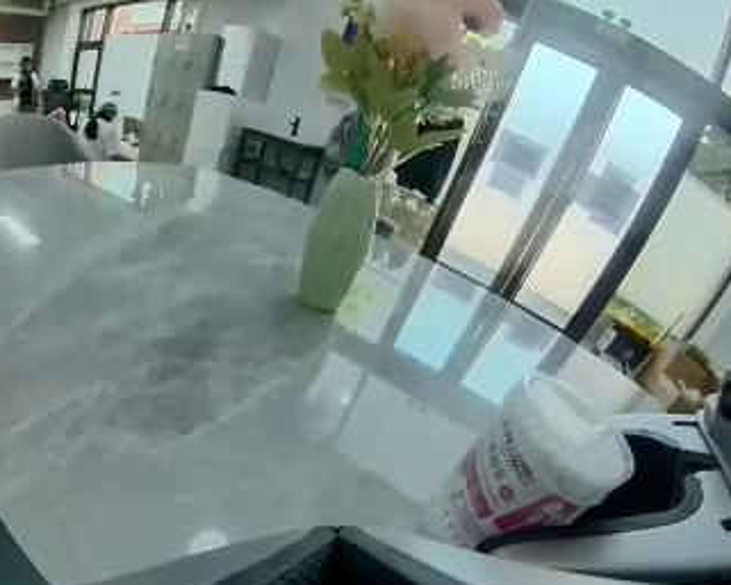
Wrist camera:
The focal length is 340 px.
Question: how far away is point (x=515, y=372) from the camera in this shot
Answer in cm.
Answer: 37.4 centimeters.

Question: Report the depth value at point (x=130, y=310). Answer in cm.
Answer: 21.9 centimeters.

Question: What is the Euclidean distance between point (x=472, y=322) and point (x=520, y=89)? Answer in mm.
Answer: 3178 millimeters.

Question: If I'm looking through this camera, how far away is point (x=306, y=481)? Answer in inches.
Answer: 6.0 inches.

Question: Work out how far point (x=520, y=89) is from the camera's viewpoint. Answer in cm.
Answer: 278.1 centimeters.

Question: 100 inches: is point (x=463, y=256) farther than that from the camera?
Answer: Yes.

